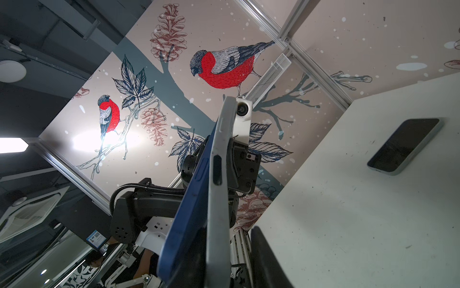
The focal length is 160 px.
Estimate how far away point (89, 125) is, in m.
0.71
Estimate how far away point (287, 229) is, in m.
0.51
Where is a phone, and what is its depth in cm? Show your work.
Position in the image: (414, 133)
Edge pixels: (393, 132), (416, 154)
Apparent size = sqrt((416 - 393)^2 + (154 - 132)^2) = 32 px
Physical size: about 7.4 cm
Depth = focal length * physical size / apparent size = 160 * 7.4 / 32 = 37.0 cm
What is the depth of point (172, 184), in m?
0.73
